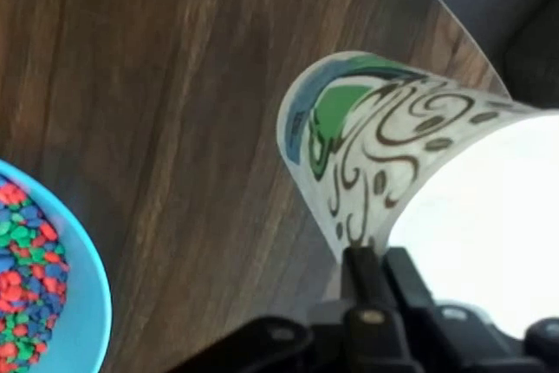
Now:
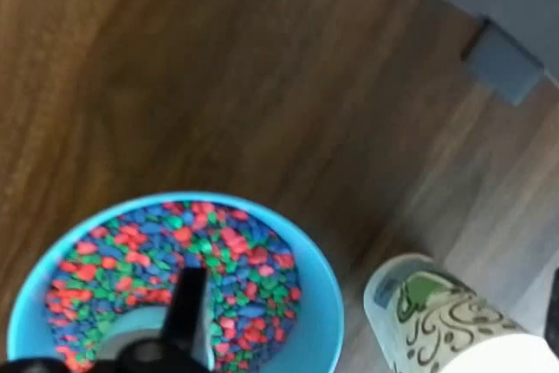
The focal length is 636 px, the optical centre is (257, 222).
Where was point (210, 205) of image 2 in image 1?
out of view
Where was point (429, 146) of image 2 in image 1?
[176, 15]
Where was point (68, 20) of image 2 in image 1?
out of view
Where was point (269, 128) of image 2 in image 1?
out of view
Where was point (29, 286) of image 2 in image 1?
out of view
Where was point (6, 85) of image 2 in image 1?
out of view
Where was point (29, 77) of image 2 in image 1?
out of view
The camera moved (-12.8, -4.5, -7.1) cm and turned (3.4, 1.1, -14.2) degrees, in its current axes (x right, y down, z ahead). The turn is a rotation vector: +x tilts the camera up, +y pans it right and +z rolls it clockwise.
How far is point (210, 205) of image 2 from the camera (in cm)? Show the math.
Match in image 1: out of view, so can't triangulate
Depth by eye ≈ 32.8 cm
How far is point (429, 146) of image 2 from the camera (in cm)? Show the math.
Match in image 1: (176, 15)
Lens distortion: small
Corrected for the turn = (176, 15) rotated by (-3.4, -1.1, 14.2) degrees = (213, 41)
Disparity in x = 213 - 429 = -216 px
Pixels from centre = 213 - 257 = -44 px
Depth = (focal length * move right - pixels from centre * move ahead) / disparity = (636 * (-12.8) - (-44) * (-7.1)) / (-216) = (-8140.8 - 312.4) / (-216) = -8453.2 / (-216) = 39.1 cm
